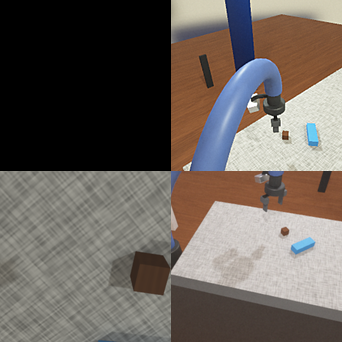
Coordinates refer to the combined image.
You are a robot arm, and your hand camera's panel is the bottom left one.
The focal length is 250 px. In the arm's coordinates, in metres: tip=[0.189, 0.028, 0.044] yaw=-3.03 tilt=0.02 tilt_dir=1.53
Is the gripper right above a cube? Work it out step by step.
Cube: pixel (149, 273)
Going straight down, the gripper lands at: (95, 219)
Offset right in the picture ≈ 0.046 m
Offset up in the picture ≈ -0.040 m
Picture right, in the arm's axes = (cos(yaw), sin(yaw)) = (cos(-3.03), sin(-3.03)) = (-0.994, -0.111)
Picture up, in the arm's axes = (-sin(yaw), cos(yaw)) = (0.111, -0.994)
Move = offset right × picture right + offset up × picture up = 0.046 × (-0.994, -0.111) + (-0.040) × (0.111, -0.994) = (-0.050, 0.035) m
New position = tip + move = (0.189, 0.028) + (-0.050, 0.035) = (0.139, 0.063) m
Distance to move = √((-0.050)² + 0.035²) = 0.061 m
Lined up (within 0.02 m)? 0.061 ≥ 0.02, so no
